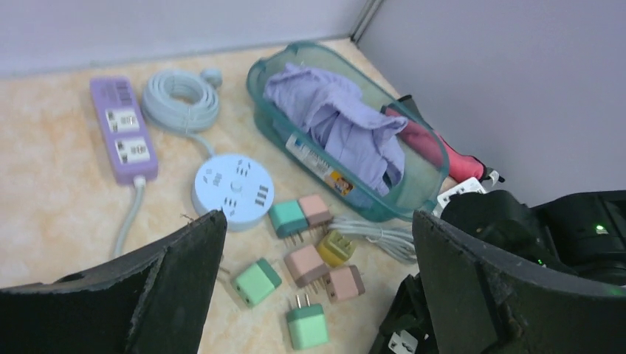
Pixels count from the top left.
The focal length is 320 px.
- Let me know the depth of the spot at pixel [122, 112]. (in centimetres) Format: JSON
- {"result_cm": 41.9}
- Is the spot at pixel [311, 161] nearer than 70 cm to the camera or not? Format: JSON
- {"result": true}
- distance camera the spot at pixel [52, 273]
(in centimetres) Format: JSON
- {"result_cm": 32.2}
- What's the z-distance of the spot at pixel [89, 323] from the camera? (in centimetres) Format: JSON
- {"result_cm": 6.2}
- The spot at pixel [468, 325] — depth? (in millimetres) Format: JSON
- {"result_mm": 93}
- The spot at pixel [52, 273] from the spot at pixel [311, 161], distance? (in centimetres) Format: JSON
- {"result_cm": 33.6}
